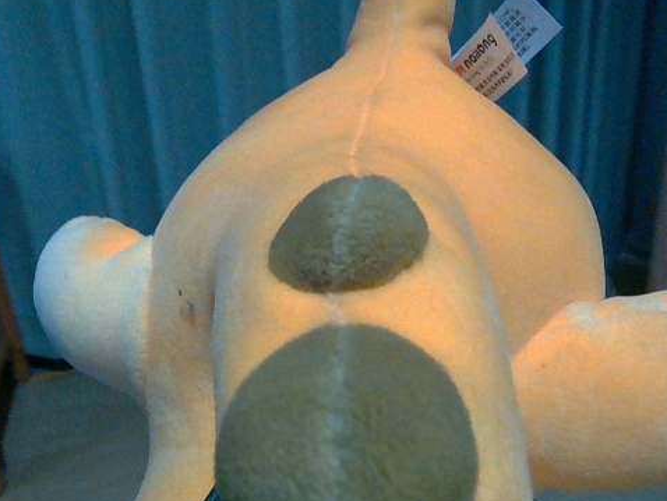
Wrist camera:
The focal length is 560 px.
- How far does the camera sit from pixel (638, 359) (cm)? Tell me briefly.
- Seen from the camera, pixel (638, 359) lies at a depth of 11.1 centimetres.
- How far does the camera sit from pixel (574, 370) (cm)? Tell me briefly.
- Seen from the camera, pixel (574, 370) lies at a depth of 11.2 centimetres.
- How far does the camera sit from pixel (565, 306) (cm)? Tell me briefly.
- Seen from the camera, pixel (565, 306) lies at a depth of 12.2 centimetres.
- How far does the camera sit from pixel (595, 480) (cm)? Tell me briefly.
- Seen from the camera, pixel (595, 480) lies at a depth of 11.1 centimetres.
- How far does the camera sit from pixel (11, 42) (cm)? Tell me briefly.
- Seen from the camera, pixel (11, 42) lies at a depth of 94.9 centimetres.
